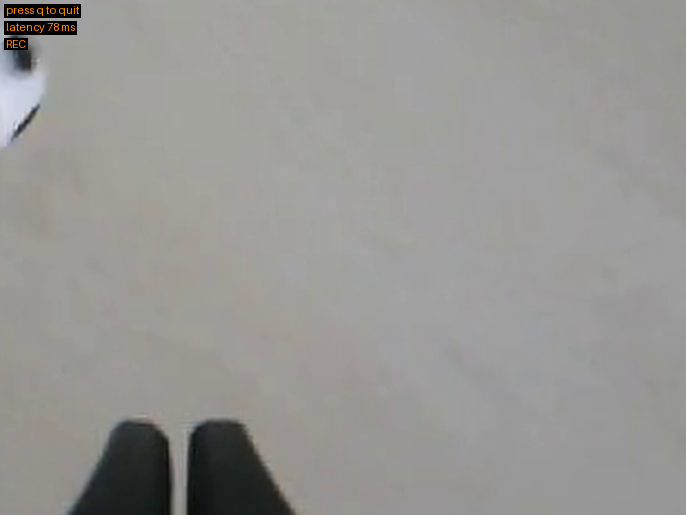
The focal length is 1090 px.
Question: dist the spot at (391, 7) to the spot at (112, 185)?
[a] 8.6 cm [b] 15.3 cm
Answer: a

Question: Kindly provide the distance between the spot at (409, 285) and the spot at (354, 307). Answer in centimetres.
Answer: 1.5 cm

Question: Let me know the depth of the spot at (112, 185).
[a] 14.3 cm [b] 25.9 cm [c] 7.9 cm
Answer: b

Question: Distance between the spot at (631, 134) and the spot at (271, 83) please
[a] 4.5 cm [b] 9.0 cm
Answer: b

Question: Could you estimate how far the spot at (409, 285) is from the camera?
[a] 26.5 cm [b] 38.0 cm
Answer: a

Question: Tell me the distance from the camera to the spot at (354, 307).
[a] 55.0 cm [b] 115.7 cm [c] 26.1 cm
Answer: c

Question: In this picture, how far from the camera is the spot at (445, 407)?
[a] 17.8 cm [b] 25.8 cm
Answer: b

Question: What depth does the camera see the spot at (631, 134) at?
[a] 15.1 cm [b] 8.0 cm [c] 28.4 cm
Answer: c

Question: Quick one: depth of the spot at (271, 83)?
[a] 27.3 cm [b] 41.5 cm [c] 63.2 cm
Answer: a

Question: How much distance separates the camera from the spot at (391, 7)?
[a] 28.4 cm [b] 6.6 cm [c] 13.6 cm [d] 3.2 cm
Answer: a

